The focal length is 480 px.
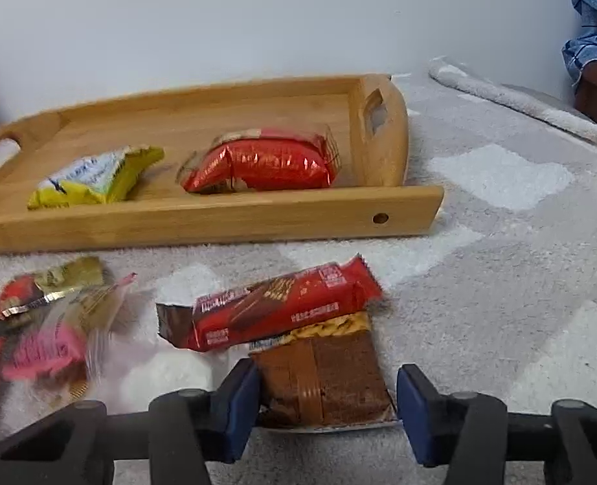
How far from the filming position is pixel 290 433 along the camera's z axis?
0.530ft

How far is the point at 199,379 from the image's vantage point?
164 millimetres

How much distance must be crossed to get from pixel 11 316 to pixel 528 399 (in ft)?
0.761

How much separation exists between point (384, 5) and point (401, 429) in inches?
23.07

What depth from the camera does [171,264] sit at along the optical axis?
0.248 m

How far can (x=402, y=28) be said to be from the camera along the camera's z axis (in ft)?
1.996

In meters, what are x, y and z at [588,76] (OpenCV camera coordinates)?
(0.366, -0.216, 0.514)

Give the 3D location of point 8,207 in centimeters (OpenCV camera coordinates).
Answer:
(-21.7, -2.7, 31.5)

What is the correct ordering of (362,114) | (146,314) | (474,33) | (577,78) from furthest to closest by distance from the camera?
(474,33) > (577,78) > (362,114) > (146,314)

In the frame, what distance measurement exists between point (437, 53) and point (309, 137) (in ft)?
1.484

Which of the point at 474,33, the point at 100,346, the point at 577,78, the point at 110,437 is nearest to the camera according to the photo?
the point at 110,437

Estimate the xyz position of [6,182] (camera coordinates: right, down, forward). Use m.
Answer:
(-0.248, -0.051, 0.355)

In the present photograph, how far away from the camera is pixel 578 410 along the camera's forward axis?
0.080 m

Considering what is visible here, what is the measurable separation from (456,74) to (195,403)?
20.64 inches

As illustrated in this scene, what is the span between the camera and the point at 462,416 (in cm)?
9.3

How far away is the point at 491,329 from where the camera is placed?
0.630ft

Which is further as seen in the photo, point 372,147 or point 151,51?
point 151,51

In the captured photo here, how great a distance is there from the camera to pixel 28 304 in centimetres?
20.9

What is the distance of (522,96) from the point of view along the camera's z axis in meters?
0.446

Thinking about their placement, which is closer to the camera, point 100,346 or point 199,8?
point 100,346

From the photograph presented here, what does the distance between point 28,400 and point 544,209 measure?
0.293 metres

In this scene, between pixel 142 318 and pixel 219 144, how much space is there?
0.104 metres

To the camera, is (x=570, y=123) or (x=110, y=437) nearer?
(x=110, y=437)
